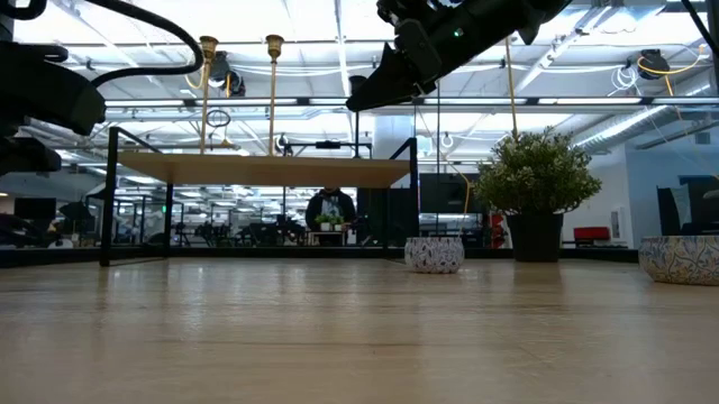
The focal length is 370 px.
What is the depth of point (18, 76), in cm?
23.6
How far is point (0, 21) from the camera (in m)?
0.256
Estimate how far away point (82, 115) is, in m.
0.263
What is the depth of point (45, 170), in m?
0.326
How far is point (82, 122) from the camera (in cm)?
26.6
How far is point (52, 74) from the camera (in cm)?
24.2
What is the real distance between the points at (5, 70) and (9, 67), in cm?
0.3
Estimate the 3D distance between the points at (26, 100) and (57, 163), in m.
0.105
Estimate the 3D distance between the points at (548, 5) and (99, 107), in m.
0.437
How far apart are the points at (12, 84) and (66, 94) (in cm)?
2.9
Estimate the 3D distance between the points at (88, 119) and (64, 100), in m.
0.029
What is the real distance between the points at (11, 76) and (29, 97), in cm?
1.7
